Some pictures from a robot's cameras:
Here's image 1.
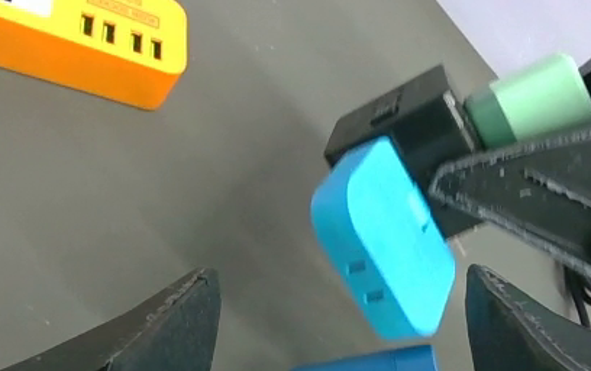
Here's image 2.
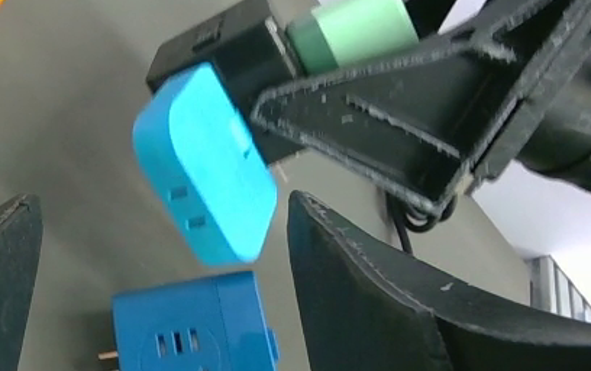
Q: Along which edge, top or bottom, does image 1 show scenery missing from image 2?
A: top
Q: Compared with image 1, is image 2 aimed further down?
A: yes
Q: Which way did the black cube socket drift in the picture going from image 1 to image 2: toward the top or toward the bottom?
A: toward the top
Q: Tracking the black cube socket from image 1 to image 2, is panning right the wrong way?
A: yes
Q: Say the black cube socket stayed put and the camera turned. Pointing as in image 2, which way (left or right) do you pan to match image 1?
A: left
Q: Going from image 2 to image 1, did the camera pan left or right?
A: left
